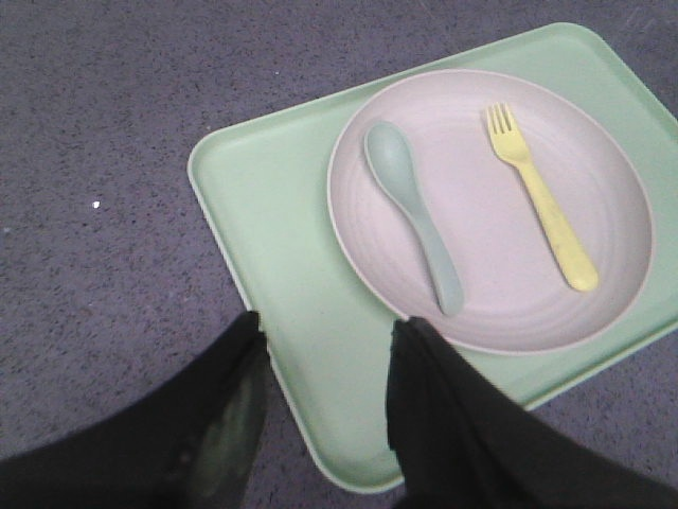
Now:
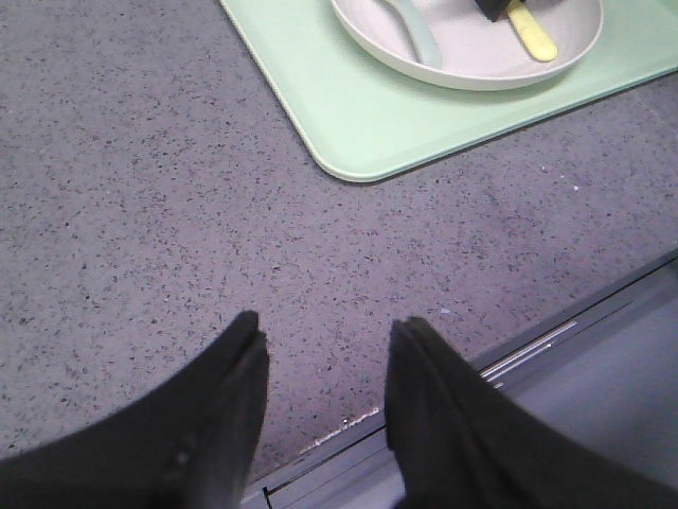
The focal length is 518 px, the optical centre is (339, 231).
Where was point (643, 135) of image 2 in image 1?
out of view
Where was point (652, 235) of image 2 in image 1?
out of view
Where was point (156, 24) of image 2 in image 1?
[126, 238]
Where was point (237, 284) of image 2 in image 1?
out of view
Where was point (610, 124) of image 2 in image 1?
[656, 385]
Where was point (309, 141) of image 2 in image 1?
[305, 437]
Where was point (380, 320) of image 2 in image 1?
out of view
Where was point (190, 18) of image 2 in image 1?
[167, 226]
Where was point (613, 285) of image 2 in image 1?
out of view
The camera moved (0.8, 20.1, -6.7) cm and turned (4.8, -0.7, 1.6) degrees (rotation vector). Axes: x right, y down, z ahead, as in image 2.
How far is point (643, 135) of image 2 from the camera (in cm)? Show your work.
Match in image 1: out of view, so can't triangulate
Depth ≈ 38.9 cm
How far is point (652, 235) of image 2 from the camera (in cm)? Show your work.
Match in image 1: out of view, so can't triangulate
Depth ≈ 34.1 cm
